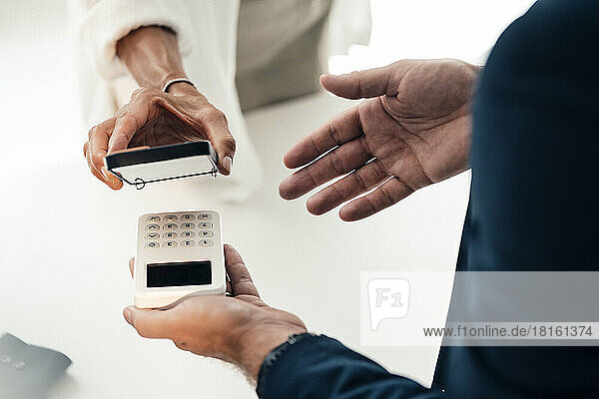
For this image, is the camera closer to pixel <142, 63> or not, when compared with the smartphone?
No

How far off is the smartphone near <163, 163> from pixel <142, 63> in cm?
29.4 centimeters

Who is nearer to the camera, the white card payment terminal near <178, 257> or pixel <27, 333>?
The white card payment terminal near <178, 257>

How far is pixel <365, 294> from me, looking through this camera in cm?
120.8 centimeters

